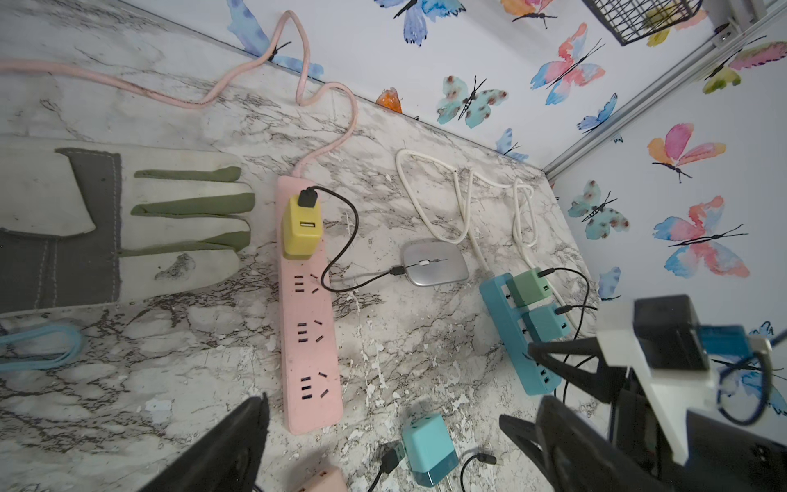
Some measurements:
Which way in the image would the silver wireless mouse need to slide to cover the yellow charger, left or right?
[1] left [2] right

1

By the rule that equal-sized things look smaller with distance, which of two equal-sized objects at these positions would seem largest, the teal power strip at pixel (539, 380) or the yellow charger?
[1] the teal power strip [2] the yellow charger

2

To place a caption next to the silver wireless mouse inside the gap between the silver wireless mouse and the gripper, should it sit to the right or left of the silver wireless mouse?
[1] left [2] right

1

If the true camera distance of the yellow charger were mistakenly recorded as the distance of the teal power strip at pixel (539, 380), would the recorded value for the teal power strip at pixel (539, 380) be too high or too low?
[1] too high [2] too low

2

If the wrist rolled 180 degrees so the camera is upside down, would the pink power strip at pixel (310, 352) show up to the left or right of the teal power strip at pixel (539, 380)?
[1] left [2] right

2

